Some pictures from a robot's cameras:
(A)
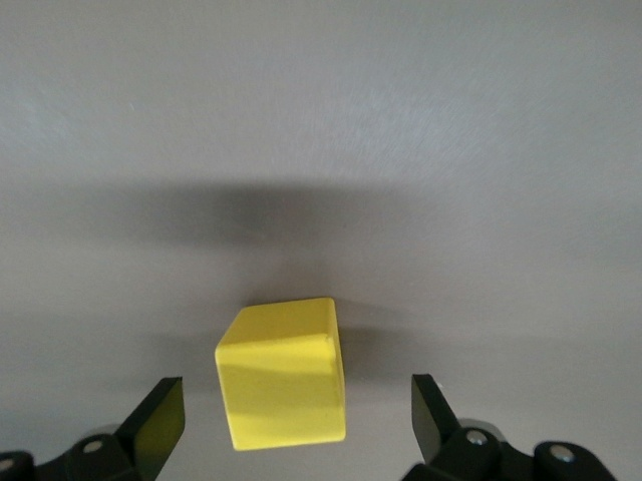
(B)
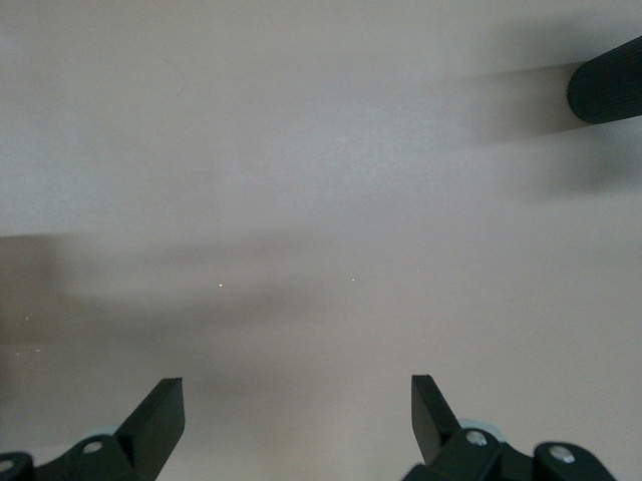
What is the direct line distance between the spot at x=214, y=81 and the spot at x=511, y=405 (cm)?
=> 70.2 centimetres
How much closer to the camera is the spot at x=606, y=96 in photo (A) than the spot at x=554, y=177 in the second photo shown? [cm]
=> 42.2 centimetres
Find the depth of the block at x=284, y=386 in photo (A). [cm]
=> 15.6 centimetres
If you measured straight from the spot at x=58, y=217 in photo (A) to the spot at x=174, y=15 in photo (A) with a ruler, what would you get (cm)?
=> 11.4 centimetres
